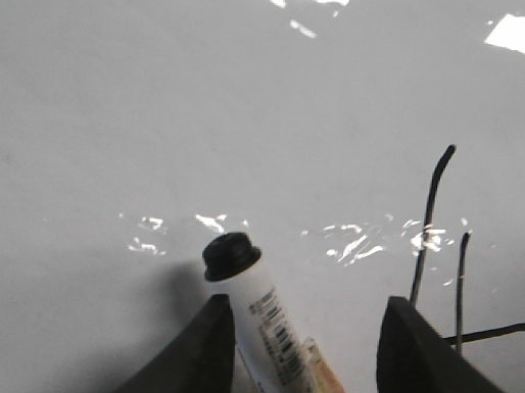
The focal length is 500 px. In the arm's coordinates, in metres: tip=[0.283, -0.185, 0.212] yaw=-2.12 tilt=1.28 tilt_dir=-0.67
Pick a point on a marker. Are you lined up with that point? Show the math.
Marker: pixel (254, 302)
Where the gripper would land if lowered straight down: (272, 382)
Error right in the image: about -0.011 m
Error up in the image: about 0.012 m
Image right, in the arm's axes = (cos(yaw), sin(yaw)) = (cos(-2.12), sin(-2.12)) = (-0.522, -0.853)
Image up, in the arm's axes = (-sin(yaw), cos(yaw)) = (0.853, -0.522)
Move = error right * image right + error up * image up = -0.011 * (-0.522, -0.853) + 0.012 * (0.853, -0.522) = (0.016, 0.003) m
Goal = tip + move = (0.283, -0.185) + (0.016, 0.003) = (0.299, -0.182) m
Distance to move = sqrt(0.016^2 + 0.003^2) = 0.016 m
Lined up (within 0.02 m)? 0.016 < 0.02, so yes
